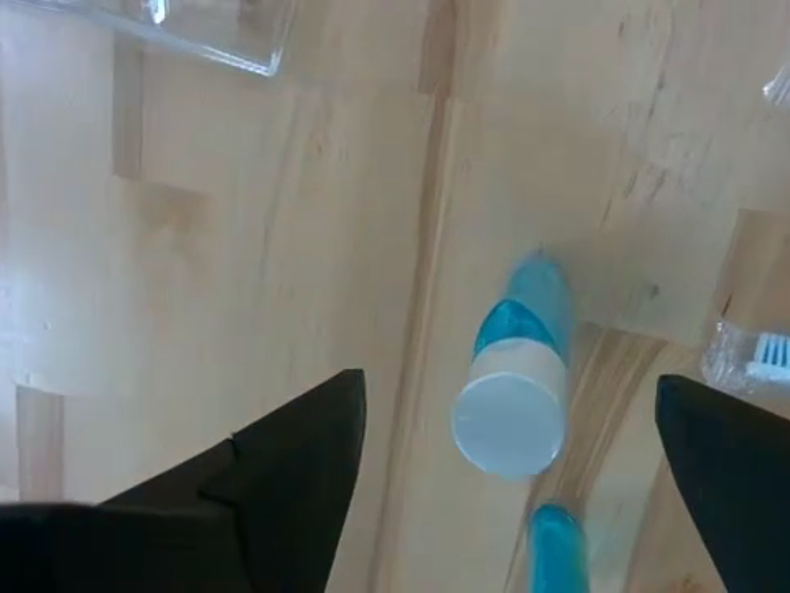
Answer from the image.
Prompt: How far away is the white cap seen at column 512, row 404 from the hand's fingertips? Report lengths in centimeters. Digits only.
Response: 0.8

